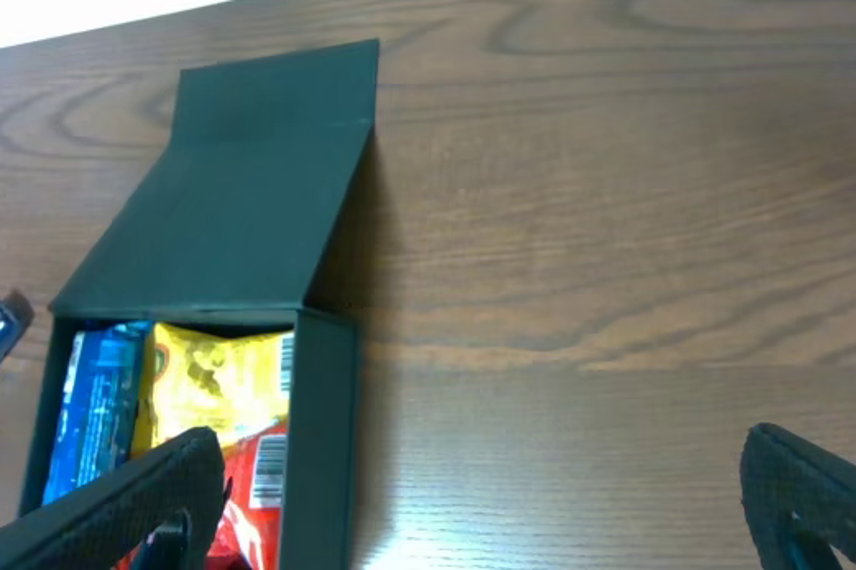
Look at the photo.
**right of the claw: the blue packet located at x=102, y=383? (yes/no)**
No.

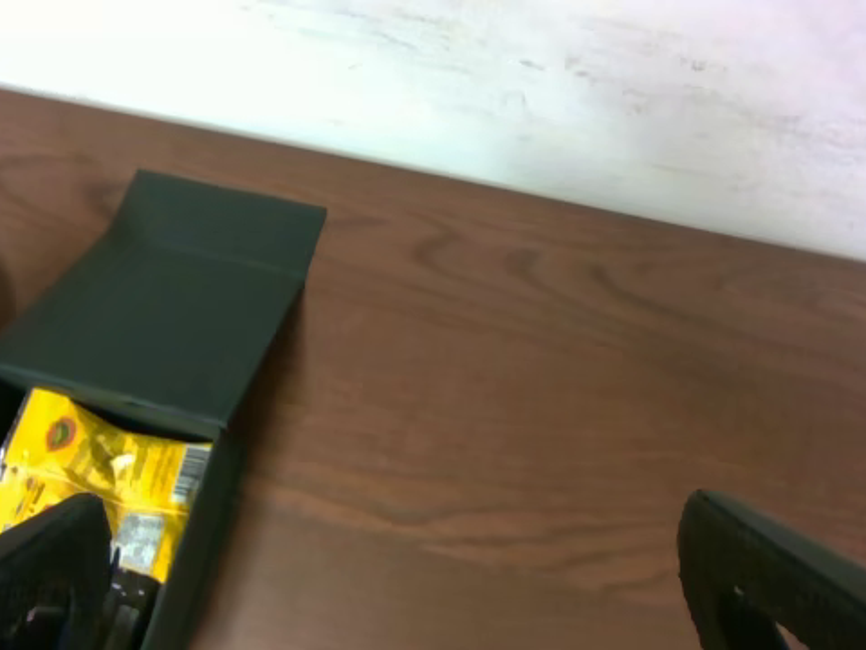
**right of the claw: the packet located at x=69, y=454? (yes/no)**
No.

